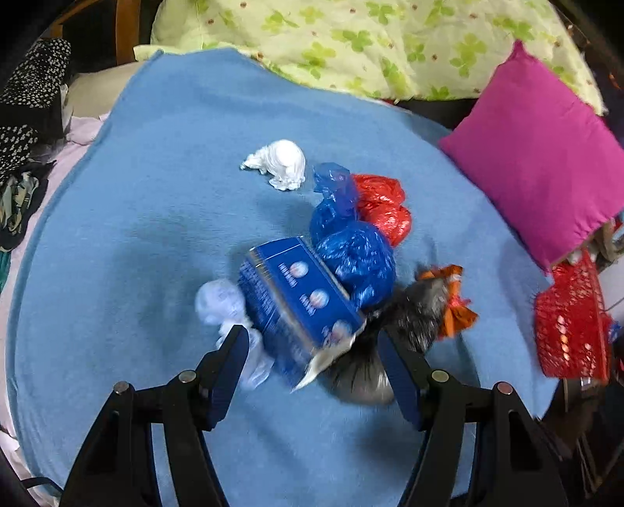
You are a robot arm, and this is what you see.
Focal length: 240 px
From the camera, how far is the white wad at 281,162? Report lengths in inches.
8.7 inches.
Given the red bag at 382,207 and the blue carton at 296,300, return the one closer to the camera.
The blue carton.
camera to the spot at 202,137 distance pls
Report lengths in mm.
276 millimeters.
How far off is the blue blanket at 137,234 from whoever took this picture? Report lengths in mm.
190 millimeters.
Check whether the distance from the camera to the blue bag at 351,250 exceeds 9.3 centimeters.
Yes.
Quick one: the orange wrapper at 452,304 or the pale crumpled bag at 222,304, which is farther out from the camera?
The orange wrapper.
